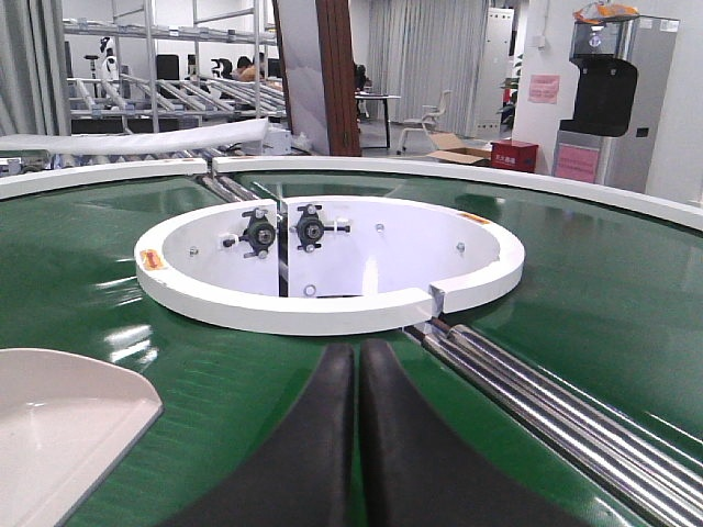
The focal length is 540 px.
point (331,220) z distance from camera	1.2 m
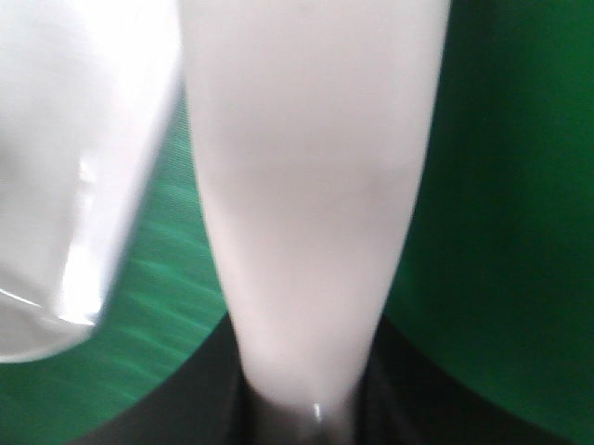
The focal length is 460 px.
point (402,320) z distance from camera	0.2 m
